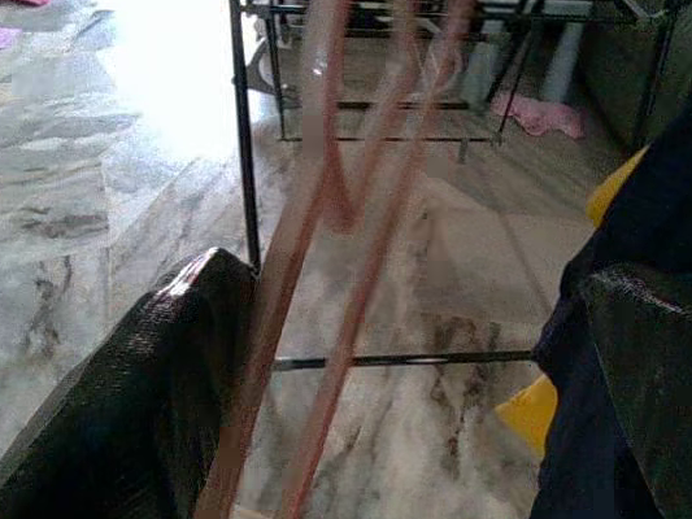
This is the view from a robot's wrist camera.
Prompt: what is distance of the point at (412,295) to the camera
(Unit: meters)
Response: 1.022 m

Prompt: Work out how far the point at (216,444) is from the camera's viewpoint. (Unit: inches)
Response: 3.2 in

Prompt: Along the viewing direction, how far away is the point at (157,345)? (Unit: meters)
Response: 0.068 m

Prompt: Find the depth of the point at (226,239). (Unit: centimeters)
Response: 110.2 cm

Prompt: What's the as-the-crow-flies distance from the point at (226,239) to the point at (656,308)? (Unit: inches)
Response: 42.0 in

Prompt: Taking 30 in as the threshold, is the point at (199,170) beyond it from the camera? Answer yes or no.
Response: yes

